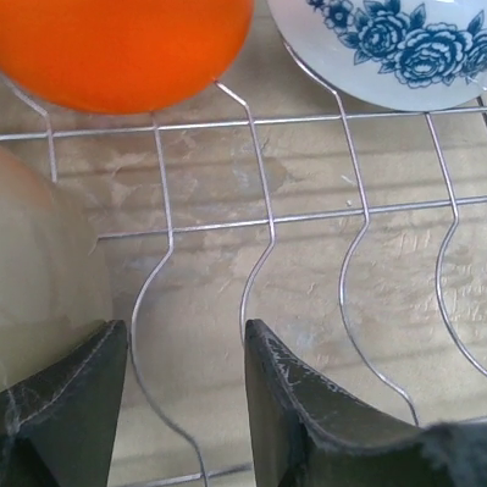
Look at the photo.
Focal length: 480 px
**After spinning the image a half circle, would the blue-and-white bowl located at 400,15 lie right or left of centre?**
Left.

**To look directly at the blue-and-white bowl located at 400,15, should a person facing the camera head-on turn right or left?**
Left.

